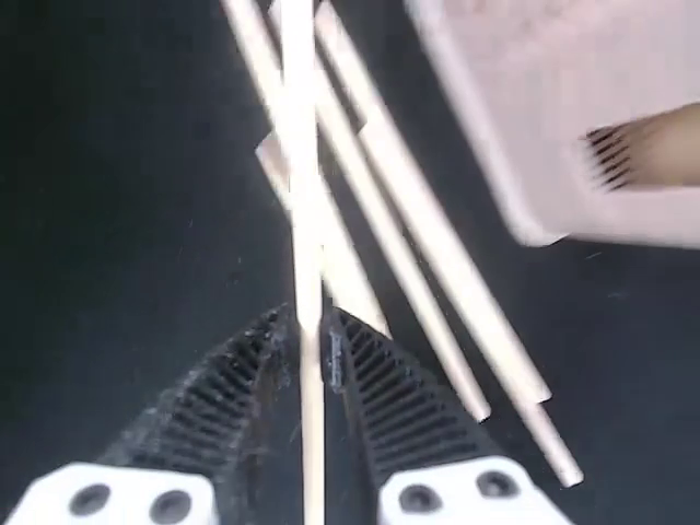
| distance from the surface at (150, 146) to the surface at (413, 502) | 17 cm |
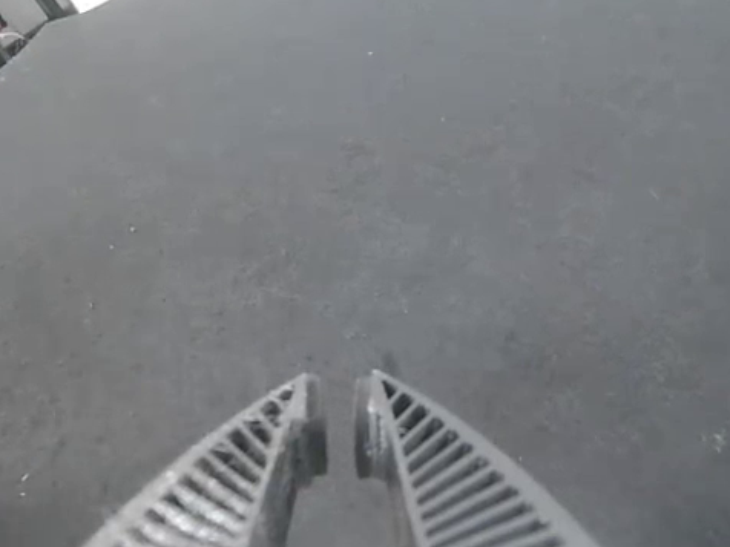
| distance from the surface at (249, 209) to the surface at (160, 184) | 5 cm |
